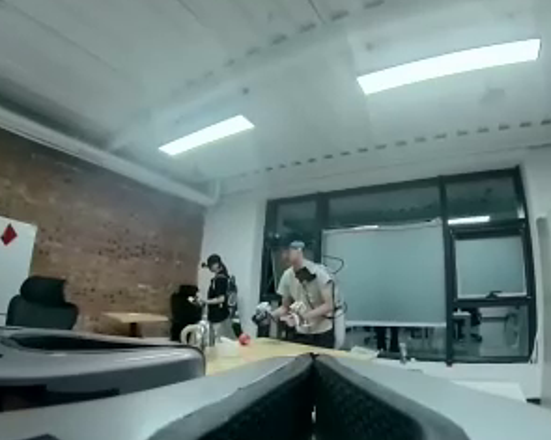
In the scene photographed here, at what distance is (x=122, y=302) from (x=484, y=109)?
4.752m

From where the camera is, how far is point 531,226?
2229 mm

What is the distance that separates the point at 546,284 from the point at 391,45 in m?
2.450

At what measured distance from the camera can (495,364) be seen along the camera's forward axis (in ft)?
7.186

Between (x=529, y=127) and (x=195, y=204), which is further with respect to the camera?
(x=195, y=204)

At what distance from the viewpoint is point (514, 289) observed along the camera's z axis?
232.1 centimetres

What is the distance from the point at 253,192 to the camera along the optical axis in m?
4.313

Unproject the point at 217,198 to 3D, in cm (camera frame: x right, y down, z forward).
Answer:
(-93.2, -34.3, 454.1)

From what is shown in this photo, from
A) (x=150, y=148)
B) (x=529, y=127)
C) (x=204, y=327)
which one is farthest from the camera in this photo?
(x=150, y=148)

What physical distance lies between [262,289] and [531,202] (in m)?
3.594

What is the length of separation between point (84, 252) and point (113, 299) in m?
0.690

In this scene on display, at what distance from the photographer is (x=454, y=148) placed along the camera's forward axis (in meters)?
2.662

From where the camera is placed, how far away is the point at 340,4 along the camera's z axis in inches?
58.97

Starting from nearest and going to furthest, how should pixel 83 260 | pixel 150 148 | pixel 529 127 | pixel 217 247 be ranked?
pixel 529 127 < pixel 83 260 < pixel 150 148 < pixel 217 247

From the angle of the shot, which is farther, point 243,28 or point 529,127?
point 529,127

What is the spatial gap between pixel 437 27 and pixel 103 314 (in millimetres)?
4461

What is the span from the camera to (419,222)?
312.4cm

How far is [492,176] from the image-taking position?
8.913ft

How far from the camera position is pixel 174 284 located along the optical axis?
4209 millimetres

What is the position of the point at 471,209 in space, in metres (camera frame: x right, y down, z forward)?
(2.266, -0.122, 2.794)

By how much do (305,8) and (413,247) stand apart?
8.947 feet

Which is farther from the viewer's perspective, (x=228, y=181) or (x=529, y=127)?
(x=228, y=181)

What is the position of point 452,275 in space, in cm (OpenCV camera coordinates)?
(195.7, 62.6, 272.2)
